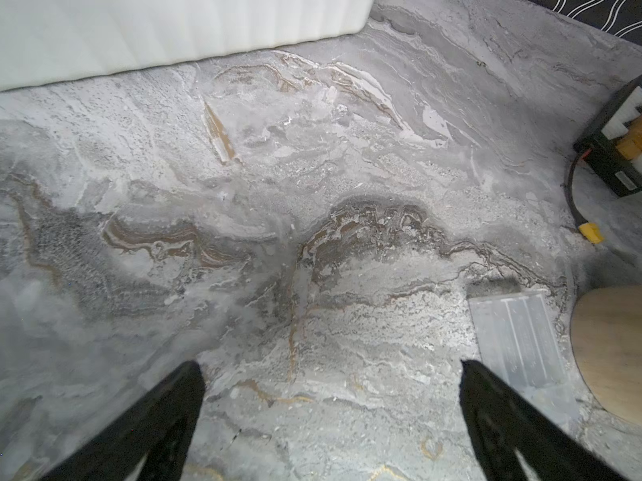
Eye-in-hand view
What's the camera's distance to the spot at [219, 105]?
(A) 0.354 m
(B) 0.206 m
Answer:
(B) 0.206 m
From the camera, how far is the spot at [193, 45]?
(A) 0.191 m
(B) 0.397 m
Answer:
(A) 0.191 m
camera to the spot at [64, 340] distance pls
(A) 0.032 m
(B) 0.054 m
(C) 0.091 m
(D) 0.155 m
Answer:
(D) 0.155 m
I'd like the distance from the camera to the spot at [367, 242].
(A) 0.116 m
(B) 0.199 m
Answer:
(B) 0.199 m
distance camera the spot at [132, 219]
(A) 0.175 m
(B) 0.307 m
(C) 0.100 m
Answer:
(A) 0.175 m
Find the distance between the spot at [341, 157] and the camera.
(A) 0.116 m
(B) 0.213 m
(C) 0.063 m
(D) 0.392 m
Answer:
(B) 0.213 m
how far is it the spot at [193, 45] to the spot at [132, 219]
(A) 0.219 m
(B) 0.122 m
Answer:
(B) 0.122 m
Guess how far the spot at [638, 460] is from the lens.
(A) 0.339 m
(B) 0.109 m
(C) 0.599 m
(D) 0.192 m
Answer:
(D) 0.192 m
